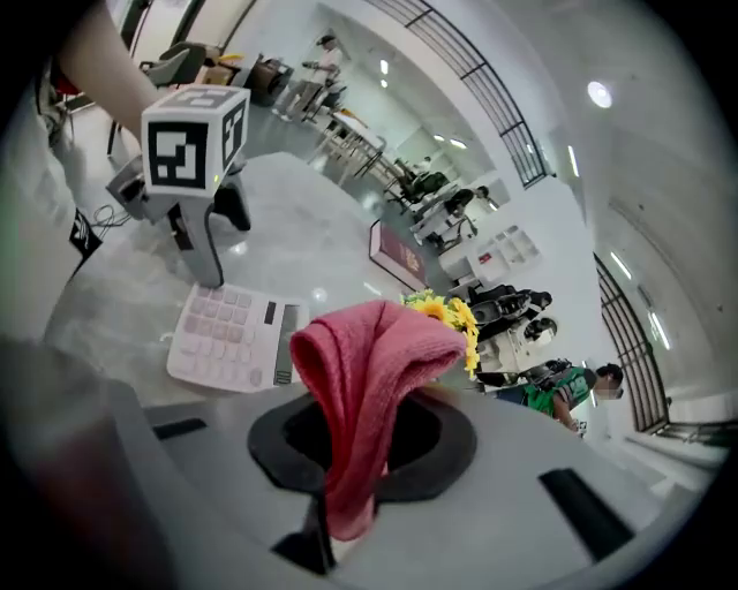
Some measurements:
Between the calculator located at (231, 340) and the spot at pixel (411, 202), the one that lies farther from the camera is the spot at pixel (411, 202).
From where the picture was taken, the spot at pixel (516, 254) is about 2.8 m away.
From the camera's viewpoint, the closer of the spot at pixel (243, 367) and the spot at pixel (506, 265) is the spot at pixel (243, 367).
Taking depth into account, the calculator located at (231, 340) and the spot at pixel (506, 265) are 4.0 m apart.
